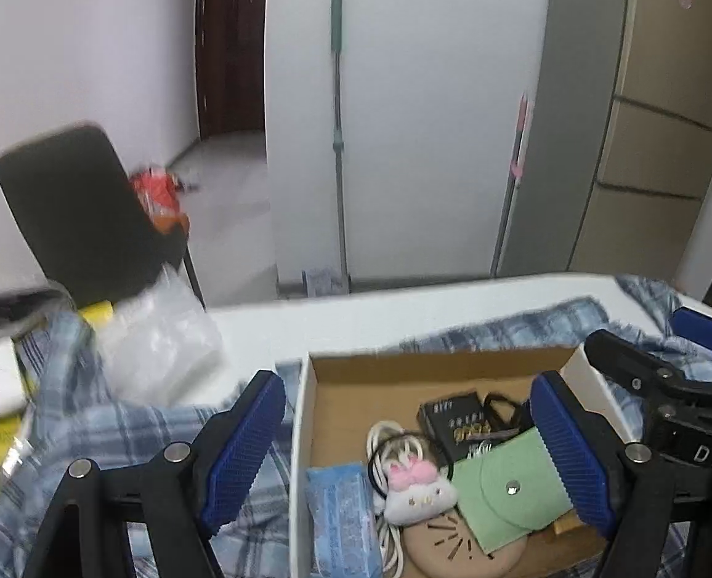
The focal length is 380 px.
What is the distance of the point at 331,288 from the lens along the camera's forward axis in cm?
152.8

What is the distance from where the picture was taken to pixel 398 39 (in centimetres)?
101.0

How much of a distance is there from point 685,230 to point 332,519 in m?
1.376

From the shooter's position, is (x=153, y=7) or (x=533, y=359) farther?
(x=153, y=7)

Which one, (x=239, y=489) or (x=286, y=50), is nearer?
(x=239, y=489)

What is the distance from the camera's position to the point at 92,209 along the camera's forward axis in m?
0.669

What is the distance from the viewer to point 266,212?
2.275 metres

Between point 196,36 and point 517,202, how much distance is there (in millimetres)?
3527

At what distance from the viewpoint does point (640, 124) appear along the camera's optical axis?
70.8 cm

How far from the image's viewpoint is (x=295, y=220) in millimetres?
1387

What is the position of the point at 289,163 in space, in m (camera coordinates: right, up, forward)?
(-0.238, 0.430, 1.252)

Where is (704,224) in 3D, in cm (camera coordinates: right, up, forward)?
(136.2, 24.5, 100.1)

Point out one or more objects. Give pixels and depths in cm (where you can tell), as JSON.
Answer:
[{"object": "white table", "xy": [409, 308], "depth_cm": 41.1}, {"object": "open cardboard box", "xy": [439, 369], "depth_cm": 30.1}, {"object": "white plush bunny", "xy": [419, 492], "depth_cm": 19.8}, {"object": "crumpled clear plastic bag", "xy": [162, 345]}, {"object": "blue tissue pack", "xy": [343, 529], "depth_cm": 18.6}, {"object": "blue checked cloth", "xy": [119, 429], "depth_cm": 21.2}]

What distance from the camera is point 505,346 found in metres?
0.356

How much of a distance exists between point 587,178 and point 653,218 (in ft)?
0.912

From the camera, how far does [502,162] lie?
1.273 m

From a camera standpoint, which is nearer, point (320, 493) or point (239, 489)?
point (239, 489)

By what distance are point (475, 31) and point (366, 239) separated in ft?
2.853
